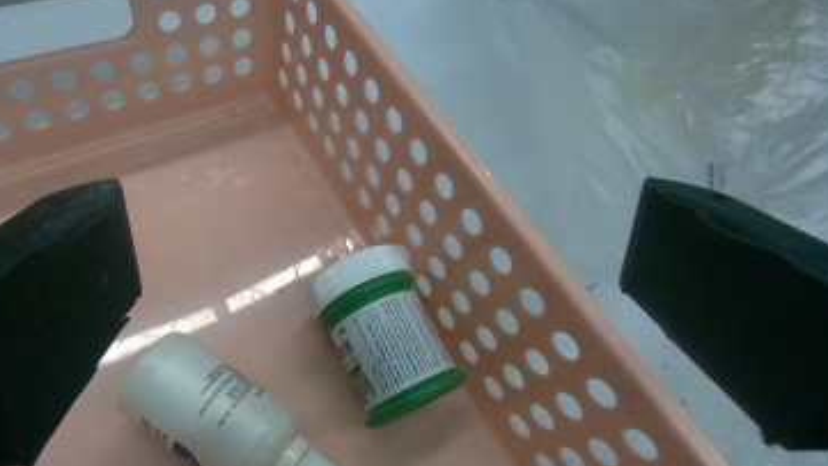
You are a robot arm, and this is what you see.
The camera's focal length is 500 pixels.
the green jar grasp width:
35 millimeters.
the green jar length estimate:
57 millimeters.
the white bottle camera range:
150 millimeters.
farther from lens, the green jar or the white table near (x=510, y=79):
The white table.
